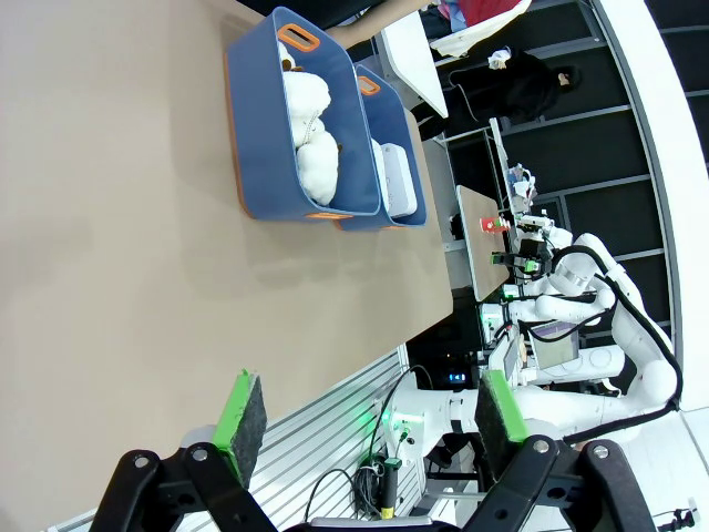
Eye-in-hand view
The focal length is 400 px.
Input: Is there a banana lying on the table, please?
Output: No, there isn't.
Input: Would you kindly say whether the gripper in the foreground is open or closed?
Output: It is open.
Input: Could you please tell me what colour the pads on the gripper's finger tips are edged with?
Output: The gripper's pads are edged in bright green.
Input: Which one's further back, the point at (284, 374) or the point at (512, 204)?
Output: the point at (512, 204)
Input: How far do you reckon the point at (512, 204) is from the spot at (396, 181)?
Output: roughly 3882 mm
